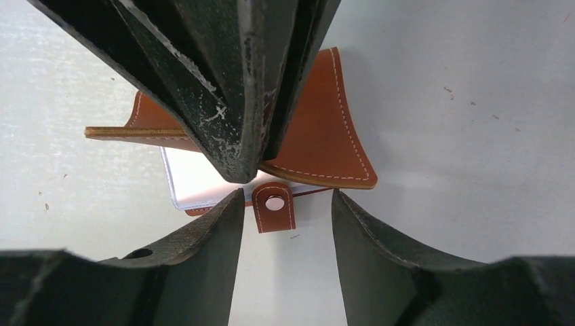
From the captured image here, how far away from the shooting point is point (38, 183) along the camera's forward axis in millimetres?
174

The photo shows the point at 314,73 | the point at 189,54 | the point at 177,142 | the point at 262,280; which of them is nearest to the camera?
the point at 189,54

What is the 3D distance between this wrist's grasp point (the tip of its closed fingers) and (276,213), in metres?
0.01

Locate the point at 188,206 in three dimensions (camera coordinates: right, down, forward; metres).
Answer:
(-0.055, 0.024, 0.160)

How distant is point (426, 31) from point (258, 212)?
0.13 meters

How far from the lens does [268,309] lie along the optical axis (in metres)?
0.19

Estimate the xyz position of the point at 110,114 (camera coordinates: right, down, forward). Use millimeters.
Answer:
(-102, -27, 164)

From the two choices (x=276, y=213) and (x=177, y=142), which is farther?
(x=276, y=213)

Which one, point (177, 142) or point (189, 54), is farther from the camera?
point (177, 142)

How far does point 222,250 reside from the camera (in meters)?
0.10

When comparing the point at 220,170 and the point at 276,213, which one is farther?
the point at 276,213

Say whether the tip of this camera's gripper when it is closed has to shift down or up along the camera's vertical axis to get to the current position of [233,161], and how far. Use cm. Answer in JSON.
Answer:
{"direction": "up", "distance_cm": 1.7}

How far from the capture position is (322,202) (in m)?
0.17

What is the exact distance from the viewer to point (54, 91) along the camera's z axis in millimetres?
161

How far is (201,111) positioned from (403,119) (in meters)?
0.12

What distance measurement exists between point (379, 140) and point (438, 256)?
0.328ft

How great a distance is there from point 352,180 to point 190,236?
0.06 m

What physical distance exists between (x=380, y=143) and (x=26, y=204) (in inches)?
8.53

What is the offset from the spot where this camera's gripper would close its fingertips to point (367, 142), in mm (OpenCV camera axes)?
(45, -28, 15)

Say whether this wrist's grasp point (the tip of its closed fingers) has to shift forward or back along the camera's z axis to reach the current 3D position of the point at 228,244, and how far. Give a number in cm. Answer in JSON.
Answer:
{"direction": "back", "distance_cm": 3.9}

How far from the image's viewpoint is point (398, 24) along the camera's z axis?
0.492 ft

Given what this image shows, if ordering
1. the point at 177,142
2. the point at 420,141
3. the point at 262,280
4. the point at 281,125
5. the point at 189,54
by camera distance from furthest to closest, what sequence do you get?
the point at 262,280
the point at 420,141
the point at 177,142
the point at 281,125
the point at 189,54

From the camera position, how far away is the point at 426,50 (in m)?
0.15

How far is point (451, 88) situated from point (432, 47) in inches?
0.95

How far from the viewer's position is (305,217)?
0.577 ft

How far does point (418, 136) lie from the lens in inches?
6.43

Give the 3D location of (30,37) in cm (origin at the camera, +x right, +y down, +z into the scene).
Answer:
(-13.9, -6.7, 15.5)
